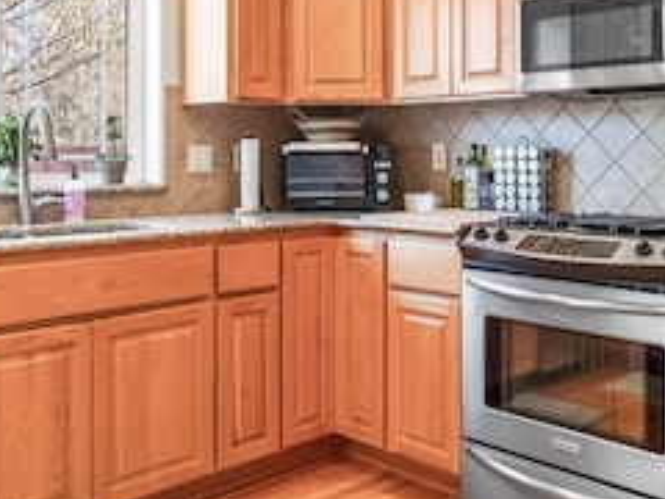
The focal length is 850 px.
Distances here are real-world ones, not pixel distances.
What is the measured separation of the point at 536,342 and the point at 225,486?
1.23 m

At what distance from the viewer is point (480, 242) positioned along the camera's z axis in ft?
8.91

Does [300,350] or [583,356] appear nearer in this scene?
[583,356]

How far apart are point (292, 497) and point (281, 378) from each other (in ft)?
1.32

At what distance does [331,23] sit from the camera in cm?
346

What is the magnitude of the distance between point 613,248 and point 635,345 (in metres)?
0.27

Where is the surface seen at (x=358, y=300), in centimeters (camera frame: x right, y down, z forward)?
(10, 18, 319)

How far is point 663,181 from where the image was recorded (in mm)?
2940

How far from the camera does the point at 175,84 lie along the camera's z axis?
3.51 metres

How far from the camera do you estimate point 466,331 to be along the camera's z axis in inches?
110

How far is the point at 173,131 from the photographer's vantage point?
11.5 feet

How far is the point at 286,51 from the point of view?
3485 mm

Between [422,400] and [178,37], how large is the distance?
1.79m

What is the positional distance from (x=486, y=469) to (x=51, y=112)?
2024mm

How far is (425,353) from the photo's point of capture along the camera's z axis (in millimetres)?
2984

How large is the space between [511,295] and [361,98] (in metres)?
1.23

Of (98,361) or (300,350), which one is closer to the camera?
(98,361)

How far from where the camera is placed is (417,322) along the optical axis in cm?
300

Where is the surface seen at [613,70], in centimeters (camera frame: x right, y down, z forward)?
(91, -58, 264)

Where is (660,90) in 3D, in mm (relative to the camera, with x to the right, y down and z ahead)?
(1088, -531, 2716)

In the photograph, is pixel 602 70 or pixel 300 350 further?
pixel 300 350
